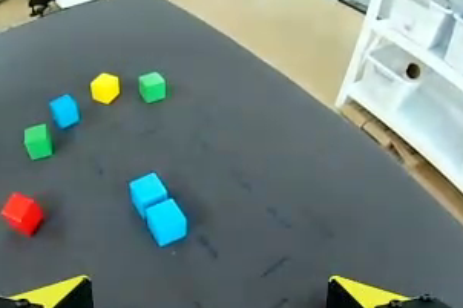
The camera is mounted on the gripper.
> Moving the red cube at (22, 213) toward the green cube at (152, 83): is that a move to the left or to the right in this view?
right
> Seen in the photo, is the blue cube at (166, 218) positioned left or right of the red cube at (22, 213)?
right
> To reach the green cube at (152, 83), which is stationary, would the red cube at (22, 213) move closer to the camera or farther from the camera?
farther
> Should the blue cube at (166, 218) go down or up in the frame in order to reach the green cube at (152, 83)?
up
> Fingers open to 0.049 m. Is the blue cube at (166, 218) narrow enough for them?
Yes.
